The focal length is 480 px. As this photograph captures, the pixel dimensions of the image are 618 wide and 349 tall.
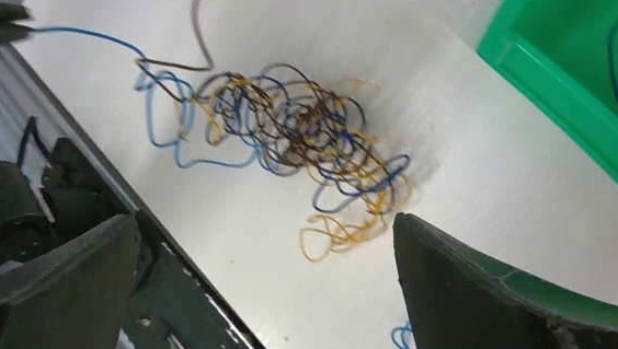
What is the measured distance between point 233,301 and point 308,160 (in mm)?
147

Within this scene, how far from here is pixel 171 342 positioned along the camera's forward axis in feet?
1.459

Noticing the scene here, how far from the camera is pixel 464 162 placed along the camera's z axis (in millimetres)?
319

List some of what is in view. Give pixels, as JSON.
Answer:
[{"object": "blue cable", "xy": [98, 34]}]

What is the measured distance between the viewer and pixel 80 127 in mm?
520

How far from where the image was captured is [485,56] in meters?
0.280

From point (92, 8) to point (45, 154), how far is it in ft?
0.599

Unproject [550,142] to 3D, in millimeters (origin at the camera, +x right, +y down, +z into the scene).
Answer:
(143, -19, 295)

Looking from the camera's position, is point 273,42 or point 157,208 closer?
point 273,42

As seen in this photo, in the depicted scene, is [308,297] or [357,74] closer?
[357,74]

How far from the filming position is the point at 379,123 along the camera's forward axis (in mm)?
345

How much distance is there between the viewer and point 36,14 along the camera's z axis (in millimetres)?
549

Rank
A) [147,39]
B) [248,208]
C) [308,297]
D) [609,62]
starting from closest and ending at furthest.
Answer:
[609,62], [308,297], [248,208], [147,39]

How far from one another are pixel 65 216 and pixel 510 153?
1.272ft

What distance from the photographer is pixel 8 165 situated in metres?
0.405

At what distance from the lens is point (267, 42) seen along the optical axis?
0.389 m

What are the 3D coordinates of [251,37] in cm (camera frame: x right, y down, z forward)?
(-4.9, -11.6, 39.7)

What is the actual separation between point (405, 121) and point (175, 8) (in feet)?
0.816
